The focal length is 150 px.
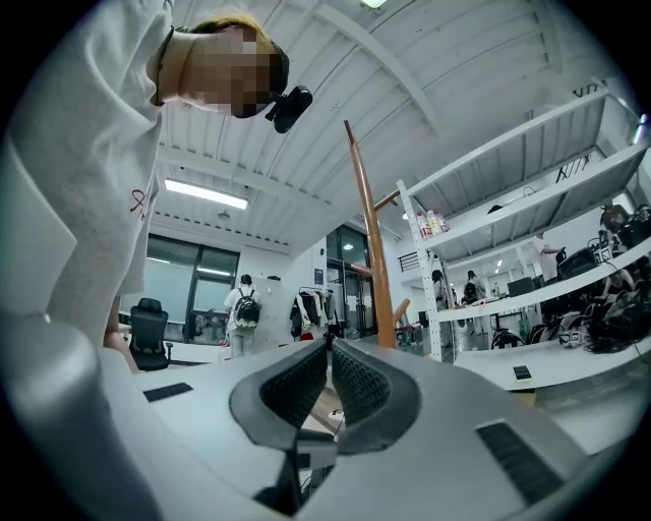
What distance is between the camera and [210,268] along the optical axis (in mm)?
2854

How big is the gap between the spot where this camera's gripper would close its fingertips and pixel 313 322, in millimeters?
3581

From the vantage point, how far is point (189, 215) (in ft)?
7.758

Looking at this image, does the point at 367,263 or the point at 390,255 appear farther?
the point at 390,255

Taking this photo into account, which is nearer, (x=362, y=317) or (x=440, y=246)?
(x=440, y=246)

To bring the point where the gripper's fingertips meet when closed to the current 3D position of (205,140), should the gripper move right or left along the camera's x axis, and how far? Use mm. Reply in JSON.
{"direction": "left", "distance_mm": 1408}

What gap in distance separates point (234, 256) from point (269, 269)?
34.03 inches

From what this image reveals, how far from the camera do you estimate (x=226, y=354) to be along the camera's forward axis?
208.0cm

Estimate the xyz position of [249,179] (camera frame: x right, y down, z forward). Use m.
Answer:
(-0.985, -1.022, 1.707)

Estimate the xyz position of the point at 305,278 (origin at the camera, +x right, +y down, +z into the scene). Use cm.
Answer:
(-54.6, 47.0, 386.0)

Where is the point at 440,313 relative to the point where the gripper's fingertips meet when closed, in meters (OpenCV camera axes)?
(0.581, 0.220, 0.543)

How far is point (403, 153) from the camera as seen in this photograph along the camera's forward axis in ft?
5.008

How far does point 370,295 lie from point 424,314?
2.905m

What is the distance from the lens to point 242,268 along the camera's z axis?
10.080 ft

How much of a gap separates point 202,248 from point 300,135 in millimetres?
3081

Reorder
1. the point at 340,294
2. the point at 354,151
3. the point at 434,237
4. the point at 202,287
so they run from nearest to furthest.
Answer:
the point at 354,151 → the point at 434,237 → the point at 202,287 → the point at 340,294

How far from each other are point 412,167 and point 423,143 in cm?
30.3

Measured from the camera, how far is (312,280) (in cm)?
395.8

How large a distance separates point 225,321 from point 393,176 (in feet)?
12.655

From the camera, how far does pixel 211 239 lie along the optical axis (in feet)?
9.251

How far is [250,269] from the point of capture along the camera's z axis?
124.02 inches

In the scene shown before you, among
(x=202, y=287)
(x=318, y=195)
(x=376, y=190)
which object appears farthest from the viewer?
(x=202, y=287)

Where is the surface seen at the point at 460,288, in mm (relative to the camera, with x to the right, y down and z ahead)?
(5102, 1098, 4764)

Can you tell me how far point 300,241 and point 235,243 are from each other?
56.44 inches

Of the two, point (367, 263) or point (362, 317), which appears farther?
point (367, 263)

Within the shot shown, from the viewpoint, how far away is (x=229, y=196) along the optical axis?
168.9 cm

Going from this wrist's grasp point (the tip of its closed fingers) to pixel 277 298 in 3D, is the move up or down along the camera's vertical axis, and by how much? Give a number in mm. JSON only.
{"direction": "down", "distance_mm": 735}
